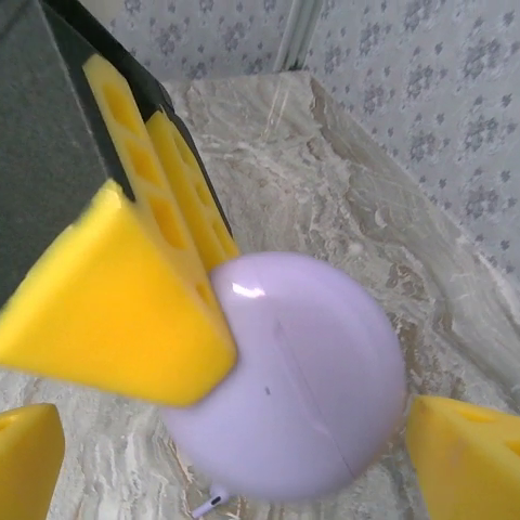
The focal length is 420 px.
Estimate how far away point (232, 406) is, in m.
0.08
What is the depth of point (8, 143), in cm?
6.4
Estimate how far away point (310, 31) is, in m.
0.73
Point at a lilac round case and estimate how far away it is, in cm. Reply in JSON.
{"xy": [309, 405], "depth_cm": 7.5}
